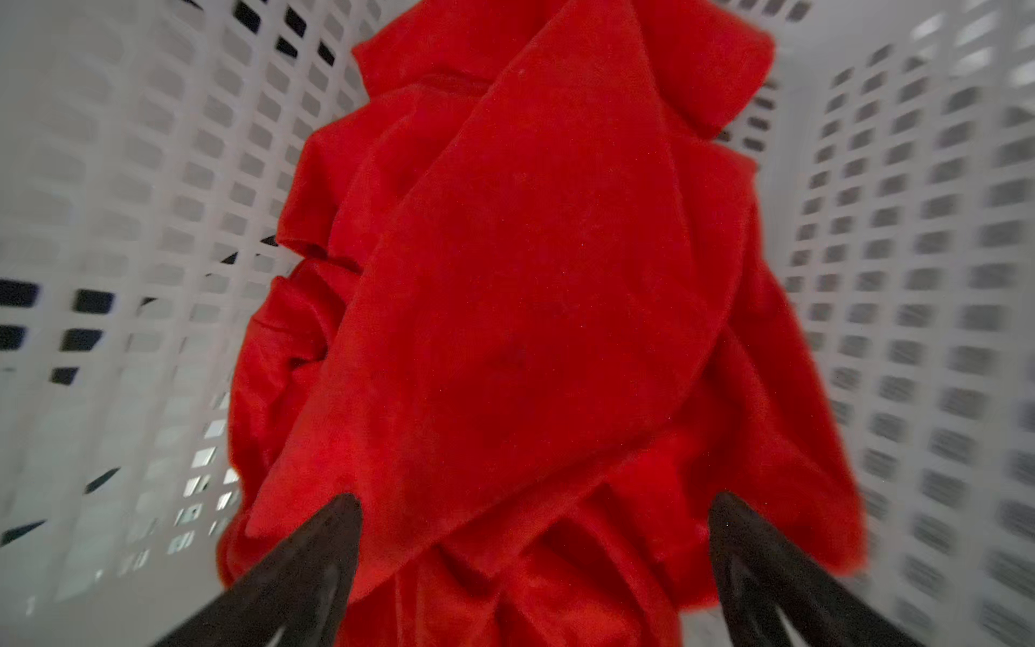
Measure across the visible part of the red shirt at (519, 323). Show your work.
Real size ≈ 20.2 cm
Edges: (249, 323), (798, 323)
Size in the image = 798 - 249 = 549 px
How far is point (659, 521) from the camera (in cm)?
13.1
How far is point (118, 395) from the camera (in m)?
0.115
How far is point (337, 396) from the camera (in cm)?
11.7
